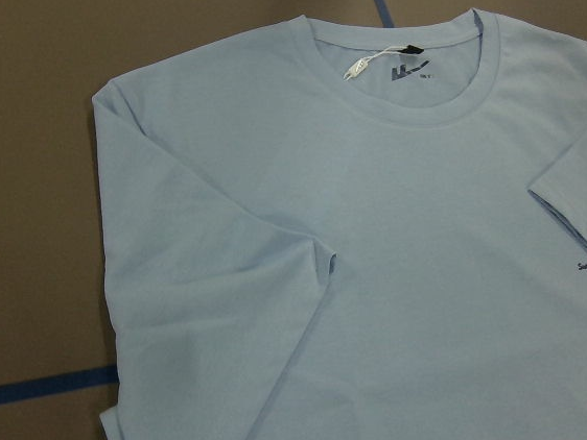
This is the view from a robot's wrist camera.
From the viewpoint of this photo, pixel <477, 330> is 0.323 m away.
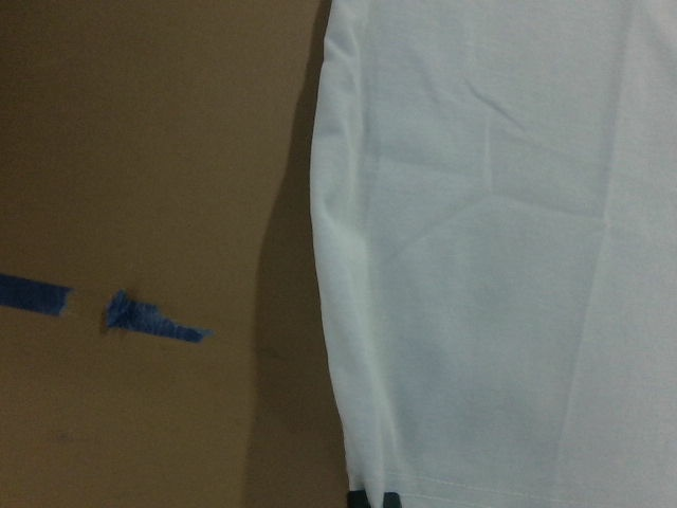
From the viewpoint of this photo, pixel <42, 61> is 0.169 m away.
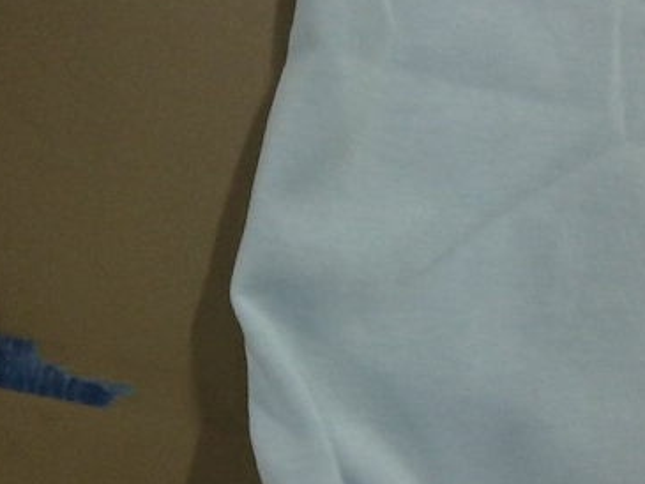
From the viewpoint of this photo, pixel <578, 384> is 0.191 m away.
